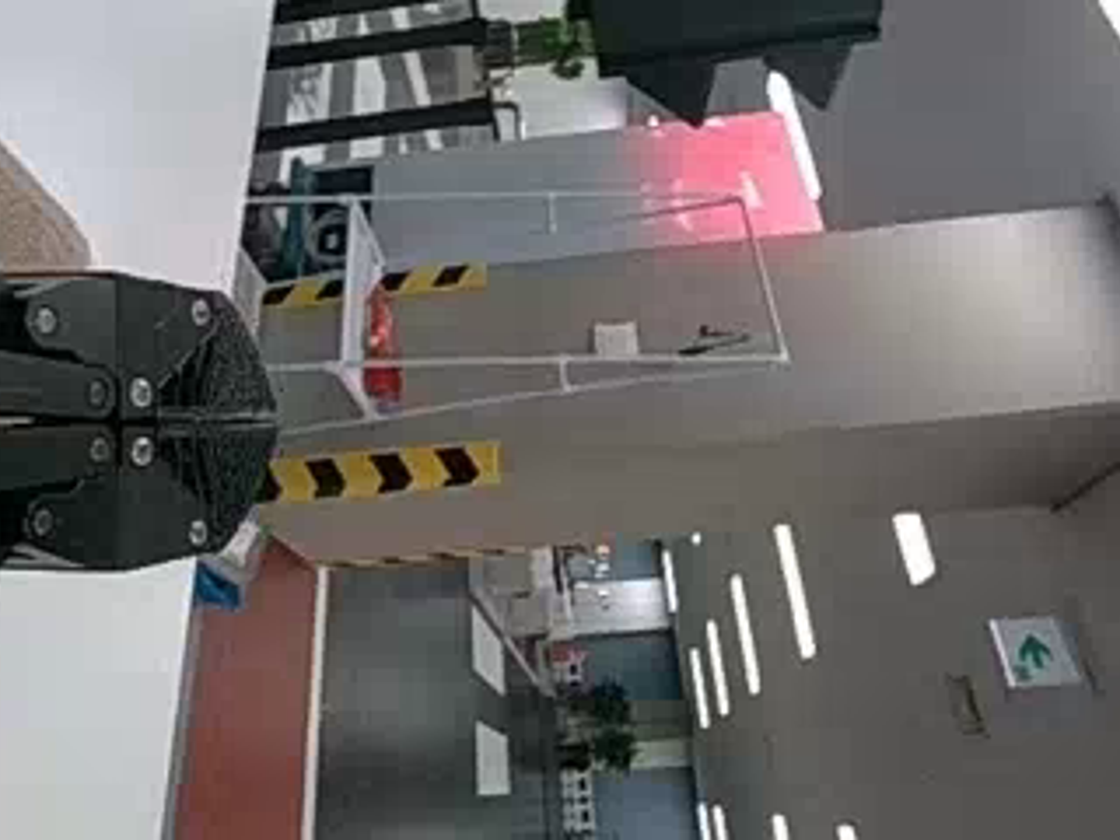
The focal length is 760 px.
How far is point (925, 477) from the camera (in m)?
2.37
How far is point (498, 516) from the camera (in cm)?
243.5
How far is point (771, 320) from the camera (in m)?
1.99
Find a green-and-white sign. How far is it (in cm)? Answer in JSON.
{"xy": [1034, 652], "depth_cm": 259.4}
